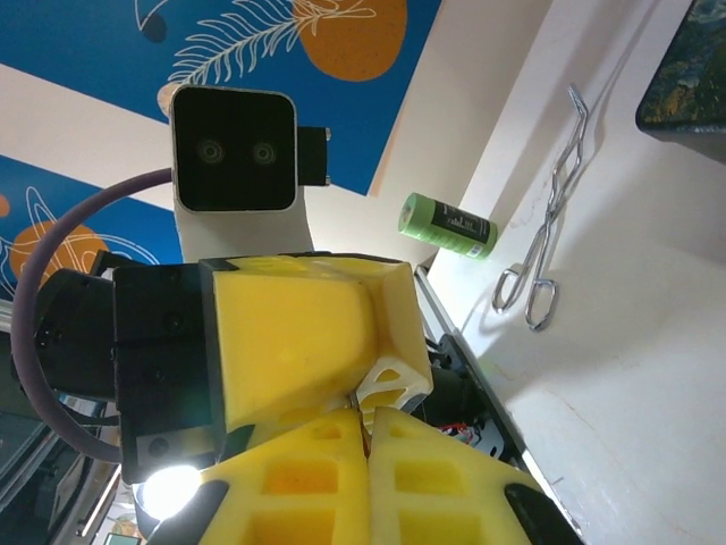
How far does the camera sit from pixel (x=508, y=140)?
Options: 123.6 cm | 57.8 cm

57.8 cm

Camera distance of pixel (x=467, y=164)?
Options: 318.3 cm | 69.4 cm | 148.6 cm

69.4 cm

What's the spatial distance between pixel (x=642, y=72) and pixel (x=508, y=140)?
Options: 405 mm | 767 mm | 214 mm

214 mm

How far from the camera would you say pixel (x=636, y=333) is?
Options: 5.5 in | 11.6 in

11.6 in

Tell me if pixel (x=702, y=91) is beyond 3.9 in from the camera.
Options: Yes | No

Yes

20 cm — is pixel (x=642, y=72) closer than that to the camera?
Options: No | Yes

No

